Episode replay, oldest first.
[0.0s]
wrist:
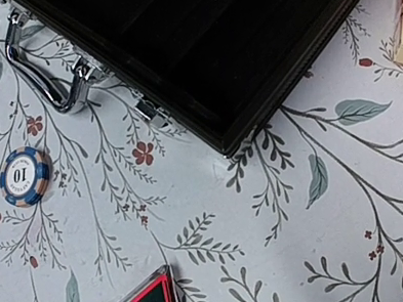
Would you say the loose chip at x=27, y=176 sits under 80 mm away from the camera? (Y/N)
N

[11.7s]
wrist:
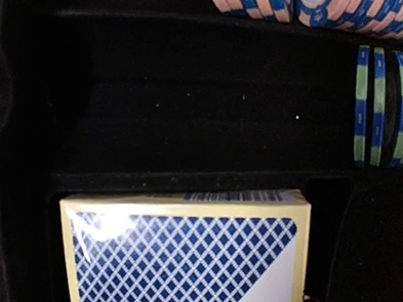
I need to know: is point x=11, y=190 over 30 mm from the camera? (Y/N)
Y

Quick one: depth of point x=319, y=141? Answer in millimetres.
102

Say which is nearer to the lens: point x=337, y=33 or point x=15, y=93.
point x=15, y=93

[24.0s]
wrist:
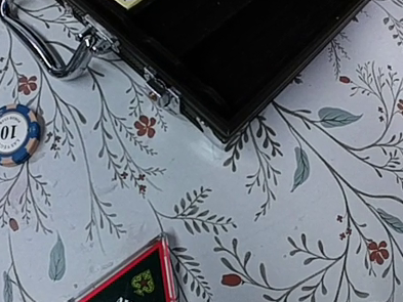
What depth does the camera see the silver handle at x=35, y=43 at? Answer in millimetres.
216

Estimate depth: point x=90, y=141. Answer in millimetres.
202

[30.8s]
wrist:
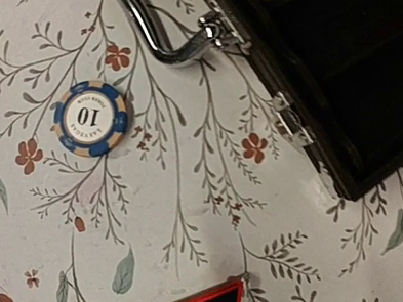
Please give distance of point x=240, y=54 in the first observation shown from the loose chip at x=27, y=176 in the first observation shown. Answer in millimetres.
151

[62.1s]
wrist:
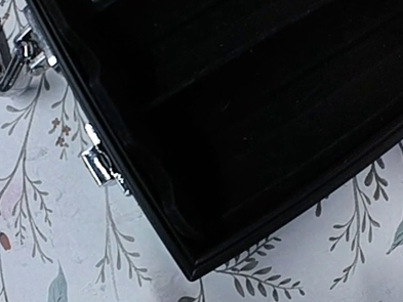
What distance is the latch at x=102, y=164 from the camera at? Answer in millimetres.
107

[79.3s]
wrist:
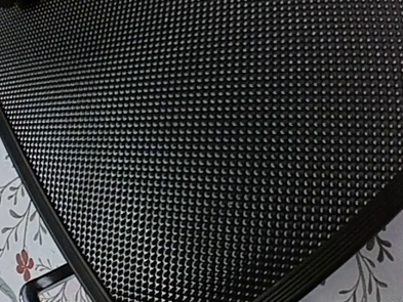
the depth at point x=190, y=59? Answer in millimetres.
99

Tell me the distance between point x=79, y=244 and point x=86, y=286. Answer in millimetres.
14

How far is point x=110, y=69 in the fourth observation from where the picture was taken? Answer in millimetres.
182

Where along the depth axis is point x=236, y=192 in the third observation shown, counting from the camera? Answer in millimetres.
198

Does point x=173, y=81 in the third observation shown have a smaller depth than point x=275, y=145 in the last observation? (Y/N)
N

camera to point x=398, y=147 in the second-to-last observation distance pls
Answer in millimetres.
131

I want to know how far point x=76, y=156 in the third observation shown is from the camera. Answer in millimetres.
199

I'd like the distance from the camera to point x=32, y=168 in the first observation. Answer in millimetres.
206

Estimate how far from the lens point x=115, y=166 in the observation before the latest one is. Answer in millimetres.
103

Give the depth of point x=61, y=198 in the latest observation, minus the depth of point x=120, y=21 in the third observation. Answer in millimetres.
-77

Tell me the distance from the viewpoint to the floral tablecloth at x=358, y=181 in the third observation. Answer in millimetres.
205

